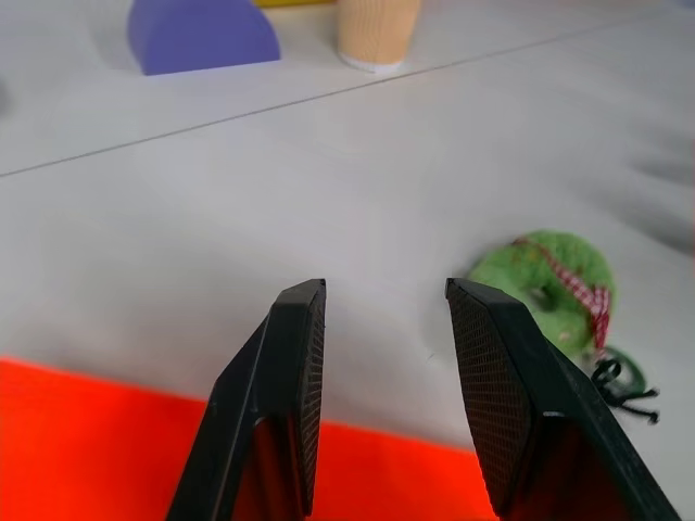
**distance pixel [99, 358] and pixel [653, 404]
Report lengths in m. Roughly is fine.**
Looks like 0.21m.

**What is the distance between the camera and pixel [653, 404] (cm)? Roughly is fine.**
Somewhere near 17cm.

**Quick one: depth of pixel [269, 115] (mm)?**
Around 279mm.

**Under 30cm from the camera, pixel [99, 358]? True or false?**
True.

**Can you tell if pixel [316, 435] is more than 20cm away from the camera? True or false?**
False.

